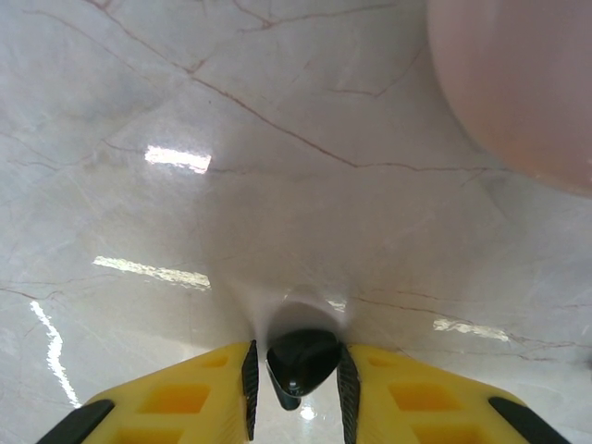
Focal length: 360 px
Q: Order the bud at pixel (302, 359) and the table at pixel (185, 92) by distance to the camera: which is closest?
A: The table.
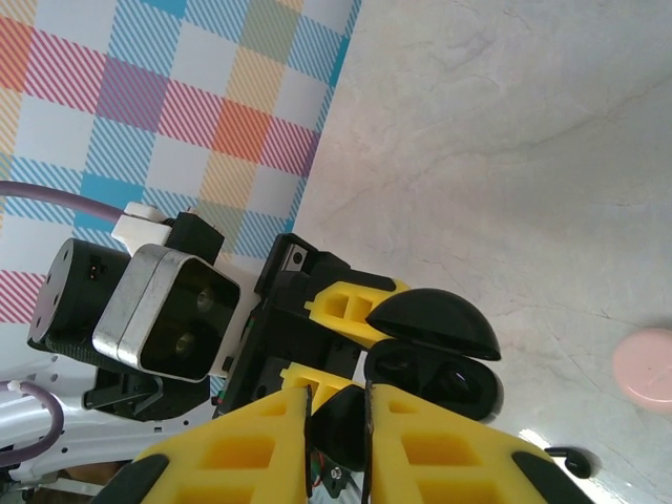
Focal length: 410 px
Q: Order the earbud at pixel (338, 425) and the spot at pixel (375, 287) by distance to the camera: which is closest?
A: The earbud at pixel (338, 425).
